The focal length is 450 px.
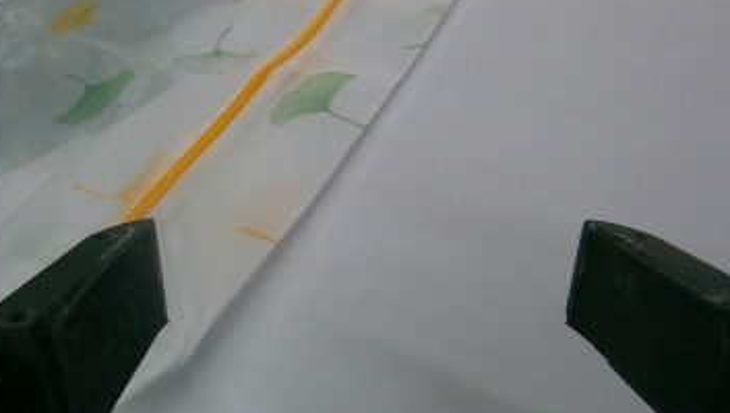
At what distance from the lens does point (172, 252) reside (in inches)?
7.70

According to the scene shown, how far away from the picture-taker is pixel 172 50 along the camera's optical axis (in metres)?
0.31

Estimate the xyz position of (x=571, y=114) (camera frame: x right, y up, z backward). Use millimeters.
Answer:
(96, 43, -217)

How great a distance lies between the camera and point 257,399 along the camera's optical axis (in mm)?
148

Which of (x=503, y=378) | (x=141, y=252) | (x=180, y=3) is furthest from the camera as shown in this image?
(x=180, y=3)

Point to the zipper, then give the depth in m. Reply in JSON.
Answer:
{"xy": [234, 108], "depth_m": 0.262}

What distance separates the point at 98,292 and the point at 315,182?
14.5 cm

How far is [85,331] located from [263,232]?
0.429 feet

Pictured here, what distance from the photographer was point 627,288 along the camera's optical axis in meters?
0.08

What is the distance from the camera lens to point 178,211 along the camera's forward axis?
0.21 m

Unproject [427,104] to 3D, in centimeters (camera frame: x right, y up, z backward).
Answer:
(3.2, 5.3, -23.6)

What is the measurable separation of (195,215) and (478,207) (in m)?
0.13

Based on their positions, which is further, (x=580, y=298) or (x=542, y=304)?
(x=542, y=304)

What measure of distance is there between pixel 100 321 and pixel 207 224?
0.14m

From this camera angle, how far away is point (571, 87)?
22.8cm

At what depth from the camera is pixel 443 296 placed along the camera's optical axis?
0.17 metres

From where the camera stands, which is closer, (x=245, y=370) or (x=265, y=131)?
(x=245, y=370)

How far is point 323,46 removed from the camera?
0.30 meters
